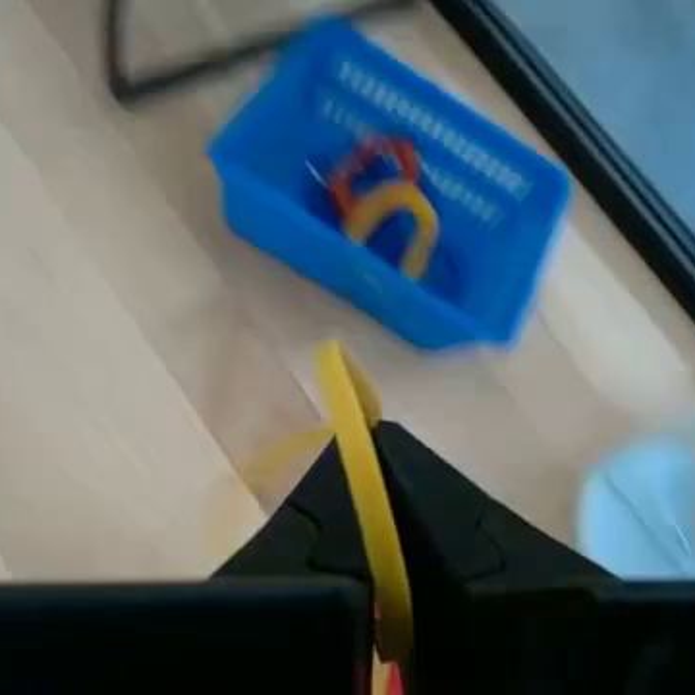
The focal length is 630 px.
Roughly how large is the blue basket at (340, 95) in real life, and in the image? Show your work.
Physical size ≈ 15.2 cm
Opposite edges: (251, 100), (533, 293)
Size in the image = √((533 - 251)² + (293 - 100)²) = 342 px
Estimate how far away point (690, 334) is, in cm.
38.2
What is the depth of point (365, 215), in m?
0.302
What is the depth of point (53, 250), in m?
0.285
